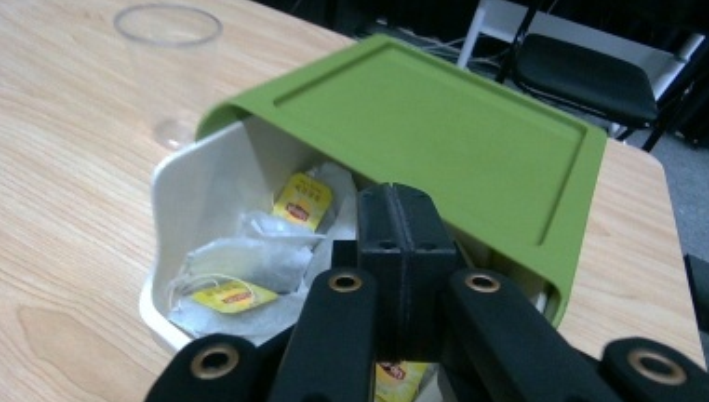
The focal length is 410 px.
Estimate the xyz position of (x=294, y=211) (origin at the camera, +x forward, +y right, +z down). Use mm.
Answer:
(213, -31, 5)

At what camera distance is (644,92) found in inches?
41.42

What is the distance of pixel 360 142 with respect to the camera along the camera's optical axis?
0.537 feet

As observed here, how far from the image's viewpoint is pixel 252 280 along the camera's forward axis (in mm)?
182

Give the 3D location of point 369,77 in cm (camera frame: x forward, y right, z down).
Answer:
(20.7, 0.8, -6.3)

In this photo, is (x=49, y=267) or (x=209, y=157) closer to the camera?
(x=209, y=157)

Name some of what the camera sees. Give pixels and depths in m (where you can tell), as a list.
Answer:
- clear plastic cup (166, 62)
- white box (188, 188): 0.158 m

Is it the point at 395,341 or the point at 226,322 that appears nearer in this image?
the point at 395,341

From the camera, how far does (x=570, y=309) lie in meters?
0.275

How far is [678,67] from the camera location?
1.408 meters

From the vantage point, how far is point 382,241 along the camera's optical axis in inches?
3.34

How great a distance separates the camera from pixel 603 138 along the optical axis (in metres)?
0.196

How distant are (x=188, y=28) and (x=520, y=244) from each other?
0.972 feet

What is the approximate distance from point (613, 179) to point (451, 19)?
1892 millimetres

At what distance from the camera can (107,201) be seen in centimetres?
27.5

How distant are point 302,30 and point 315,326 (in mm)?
549

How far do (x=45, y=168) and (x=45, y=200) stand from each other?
0.034 meters
